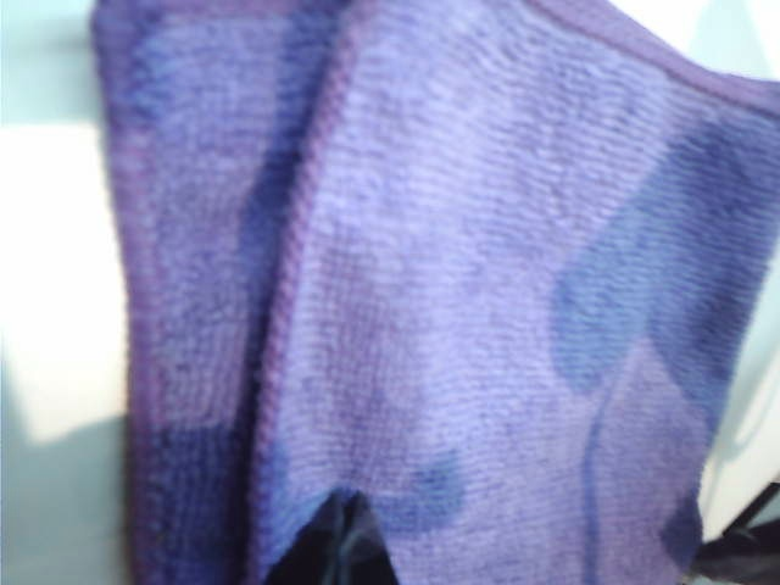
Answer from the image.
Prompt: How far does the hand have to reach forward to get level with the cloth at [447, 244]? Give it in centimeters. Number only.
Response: 3.2

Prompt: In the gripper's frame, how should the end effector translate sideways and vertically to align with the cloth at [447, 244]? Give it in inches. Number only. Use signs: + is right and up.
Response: (+0.7, +1.4)

